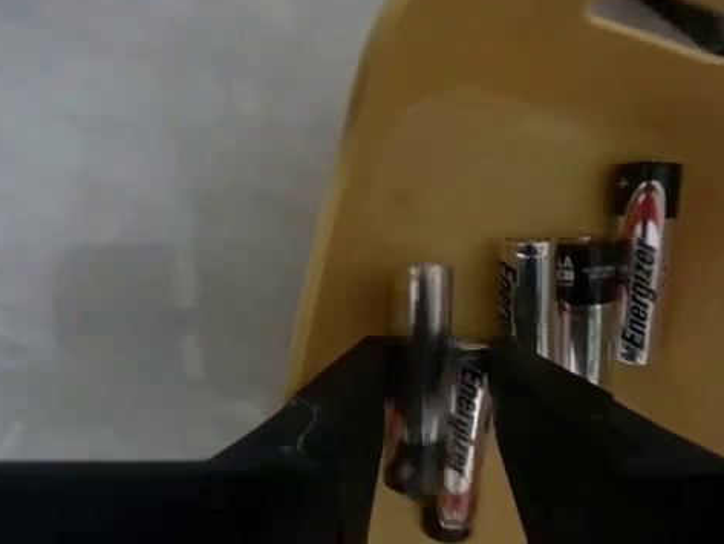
[request] If you walked around to the far side and faced the camera, would the Duracell battery at (421, 293) be on your right or left relative to the silvery-ended battery at (646, 181)?
[reply] Right
[request] If the silvery-ended battery at (646, 181) slides right in the image, does the sideways gap between it and the Duracell battery at (421, 293) get smaller?
[reply] No
